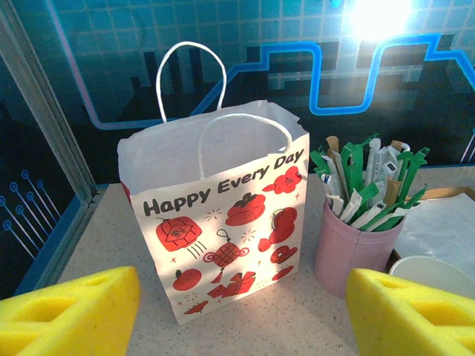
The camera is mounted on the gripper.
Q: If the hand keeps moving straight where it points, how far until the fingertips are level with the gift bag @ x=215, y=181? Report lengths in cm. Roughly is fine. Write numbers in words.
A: nineteen centimetres
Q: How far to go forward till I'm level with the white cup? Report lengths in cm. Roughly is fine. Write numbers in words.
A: seventeen centimetres
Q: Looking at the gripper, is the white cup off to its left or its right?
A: right
